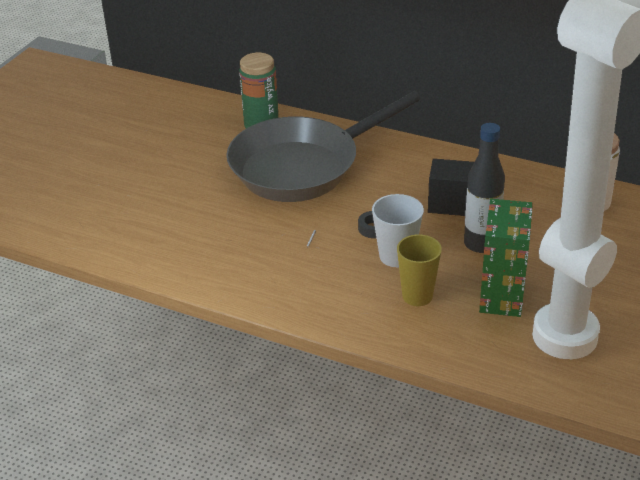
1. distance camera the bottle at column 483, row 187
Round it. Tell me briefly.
Estimated at 6 ft.
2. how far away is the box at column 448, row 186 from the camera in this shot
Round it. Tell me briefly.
That's 6 ft.
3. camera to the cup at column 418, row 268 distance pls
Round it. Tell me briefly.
6 ft from the camera.
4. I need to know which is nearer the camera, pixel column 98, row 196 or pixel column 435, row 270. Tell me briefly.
Pixel column 435, row 270 is nearer.
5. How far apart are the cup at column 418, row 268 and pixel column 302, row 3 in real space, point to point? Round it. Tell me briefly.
Straight line: 3 ft.
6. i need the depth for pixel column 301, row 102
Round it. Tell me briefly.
About 9 ft from the camera.
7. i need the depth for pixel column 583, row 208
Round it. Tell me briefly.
About 5 ft.
